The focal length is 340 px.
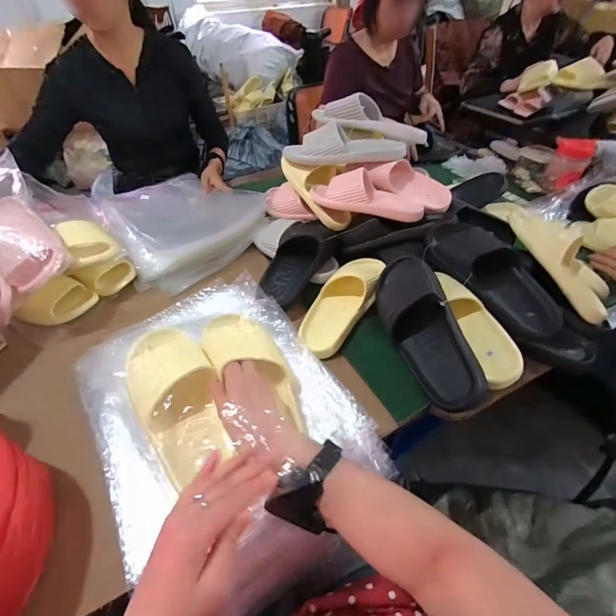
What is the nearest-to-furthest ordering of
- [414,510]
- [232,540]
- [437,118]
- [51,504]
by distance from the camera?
[232,540] → [414,510] → [51,504] → [437,118]

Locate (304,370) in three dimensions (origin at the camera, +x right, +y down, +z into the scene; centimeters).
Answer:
(-0.6, 10.1, 54.6)

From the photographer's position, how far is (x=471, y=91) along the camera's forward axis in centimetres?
173.9

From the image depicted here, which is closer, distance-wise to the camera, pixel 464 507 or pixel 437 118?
pixel 464 507

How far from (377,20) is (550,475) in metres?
1.697

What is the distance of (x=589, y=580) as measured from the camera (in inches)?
31.29

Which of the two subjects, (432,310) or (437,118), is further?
(437,118)

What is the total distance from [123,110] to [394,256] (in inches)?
37.06

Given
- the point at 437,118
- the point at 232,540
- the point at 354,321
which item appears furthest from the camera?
the point at 437,118

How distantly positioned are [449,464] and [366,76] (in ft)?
5.120

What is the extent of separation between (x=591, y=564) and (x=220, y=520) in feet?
3.258

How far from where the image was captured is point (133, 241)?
31.52 inches

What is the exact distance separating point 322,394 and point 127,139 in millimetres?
1060

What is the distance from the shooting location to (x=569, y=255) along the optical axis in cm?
67.8

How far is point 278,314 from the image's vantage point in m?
0.602

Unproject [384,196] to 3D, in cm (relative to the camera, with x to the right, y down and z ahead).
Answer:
(16.8, -24.5, 76.4)

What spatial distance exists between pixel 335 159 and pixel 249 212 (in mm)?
258

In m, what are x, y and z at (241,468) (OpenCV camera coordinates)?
(-0.063, 0.152, 0.321)

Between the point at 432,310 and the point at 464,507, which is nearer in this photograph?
the point at 432,310

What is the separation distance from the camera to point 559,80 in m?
1.215

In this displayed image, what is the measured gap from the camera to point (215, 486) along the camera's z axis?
308 mm

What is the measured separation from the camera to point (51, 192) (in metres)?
0.878

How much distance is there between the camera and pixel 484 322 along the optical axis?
588mm
